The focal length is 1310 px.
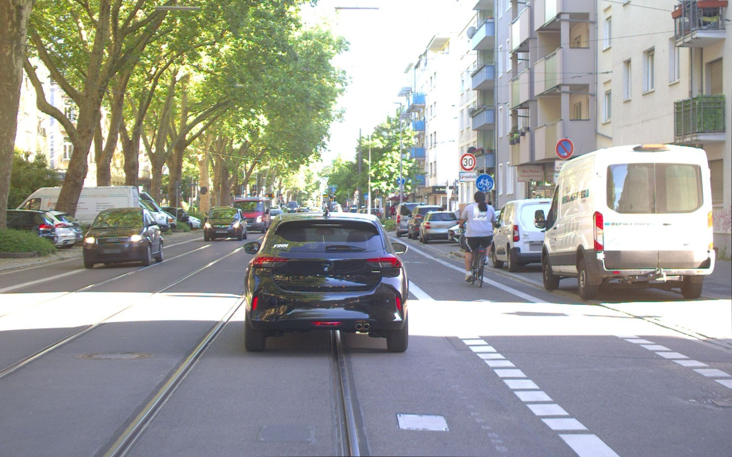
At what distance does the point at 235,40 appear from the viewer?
66509 mm

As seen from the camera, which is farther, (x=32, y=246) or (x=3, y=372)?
(x=32, y=246)

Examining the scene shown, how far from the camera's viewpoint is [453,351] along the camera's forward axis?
14.1 metres

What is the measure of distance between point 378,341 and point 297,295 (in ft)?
3.32

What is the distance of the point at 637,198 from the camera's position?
20984 millimetres

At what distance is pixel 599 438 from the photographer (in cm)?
898

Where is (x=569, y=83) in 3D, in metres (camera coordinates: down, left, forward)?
(-5.47, -8.09, 51.40)

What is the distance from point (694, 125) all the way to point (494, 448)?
29343 mm

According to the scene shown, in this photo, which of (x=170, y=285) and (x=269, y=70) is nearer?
(x=170, y=285)

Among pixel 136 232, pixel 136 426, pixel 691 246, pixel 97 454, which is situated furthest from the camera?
pixel 136 232

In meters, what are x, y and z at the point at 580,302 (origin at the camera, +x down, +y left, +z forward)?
(1.31, -3.65, 21.97)

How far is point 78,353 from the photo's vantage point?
44.3ft

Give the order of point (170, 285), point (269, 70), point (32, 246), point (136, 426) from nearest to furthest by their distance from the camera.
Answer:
point (136, 426), point (170, 285), point (32, 246), point (269, 70)

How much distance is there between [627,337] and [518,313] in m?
3.38

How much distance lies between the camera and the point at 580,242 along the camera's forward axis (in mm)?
22920

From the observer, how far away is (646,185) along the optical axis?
21016 mm

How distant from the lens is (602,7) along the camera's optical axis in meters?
51.1

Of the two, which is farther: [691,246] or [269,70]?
[269,70]

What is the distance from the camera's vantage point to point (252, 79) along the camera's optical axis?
73.8 meters

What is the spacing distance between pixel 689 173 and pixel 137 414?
15103mm

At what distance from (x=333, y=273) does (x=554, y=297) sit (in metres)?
11.0

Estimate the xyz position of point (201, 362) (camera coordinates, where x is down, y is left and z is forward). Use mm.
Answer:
(1344, 1586, 12741)

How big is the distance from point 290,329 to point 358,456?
15.2 feet
